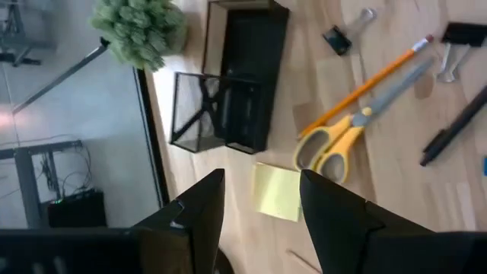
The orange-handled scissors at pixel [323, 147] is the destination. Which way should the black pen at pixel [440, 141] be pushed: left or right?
left
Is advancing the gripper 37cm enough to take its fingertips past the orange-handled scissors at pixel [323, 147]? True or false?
true
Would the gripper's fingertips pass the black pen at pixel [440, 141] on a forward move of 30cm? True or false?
true
